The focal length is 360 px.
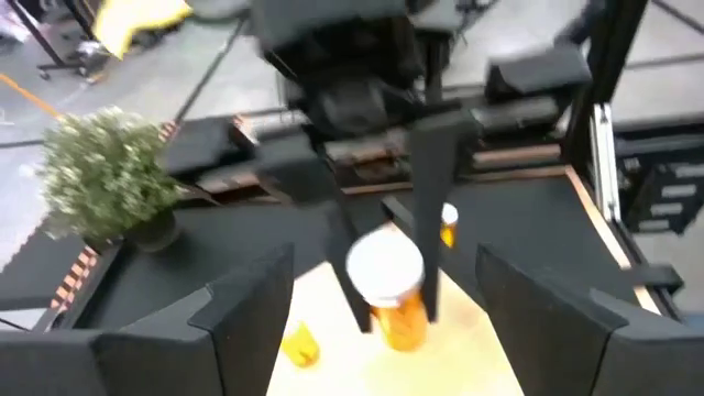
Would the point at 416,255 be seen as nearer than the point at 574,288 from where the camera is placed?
No

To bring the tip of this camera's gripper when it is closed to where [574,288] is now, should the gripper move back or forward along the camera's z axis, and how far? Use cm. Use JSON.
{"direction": "back", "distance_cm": 3.6}

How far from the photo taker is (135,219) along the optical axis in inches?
18.37

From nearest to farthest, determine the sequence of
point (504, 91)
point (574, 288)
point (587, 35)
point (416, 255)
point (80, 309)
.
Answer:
1. point (574, 288)
2. point (416, 255)
3. point (504, 91)
4. point (587, 35)
5. point (80, 309)

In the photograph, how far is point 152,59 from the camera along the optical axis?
3.57 meters

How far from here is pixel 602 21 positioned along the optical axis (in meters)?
0.40

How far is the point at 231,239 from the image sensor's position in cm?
55.9

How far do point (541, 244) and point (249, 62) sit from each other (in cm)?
313.1

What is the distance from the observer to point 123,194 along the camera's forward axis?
1.451ft

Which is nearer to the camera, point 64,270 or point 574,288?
point 574,288

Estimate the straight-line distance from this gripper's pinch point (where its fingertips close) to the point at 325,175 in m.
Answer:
0.05

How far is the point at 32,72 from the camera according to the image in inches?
151.73

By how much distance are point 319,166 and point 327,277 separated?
180mm

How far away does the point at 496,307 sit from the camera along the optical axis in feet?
0.31

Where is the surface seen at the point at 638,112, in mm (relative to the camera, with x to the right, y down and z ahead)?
(1412, -443, 1753)

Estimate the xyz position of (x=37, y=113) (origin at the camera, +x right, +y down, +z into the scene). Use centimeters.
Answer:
(-284.5, -79.0, 316.4)

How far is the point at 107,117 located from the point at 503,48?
2.60 meters

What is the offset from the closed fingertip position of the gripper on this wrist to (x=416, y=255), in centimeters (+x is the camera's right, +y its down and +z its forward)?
(1.2, 0.0, 1.8)

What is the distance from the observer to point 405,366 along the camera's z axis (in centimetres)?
24.5

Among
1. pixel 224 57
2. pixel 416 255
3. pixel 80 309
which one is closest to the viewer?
pixel 416 255

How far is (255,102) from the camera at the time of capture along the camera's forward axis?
2.56 meters

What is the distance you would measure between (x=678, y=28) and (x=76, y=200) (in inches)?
125.00

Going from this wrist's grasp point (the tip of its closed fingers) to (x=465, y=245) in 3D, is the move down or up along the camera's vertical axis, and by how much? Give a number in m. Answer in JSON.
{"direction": "down", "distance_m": 0.040}

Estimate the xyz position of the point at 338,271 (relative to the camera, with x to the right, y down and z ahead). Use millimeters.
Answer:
(-7, 28, 147)

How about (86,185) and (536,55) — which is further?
(86,185)

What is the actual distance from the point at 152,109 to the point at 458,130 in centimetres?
319.4
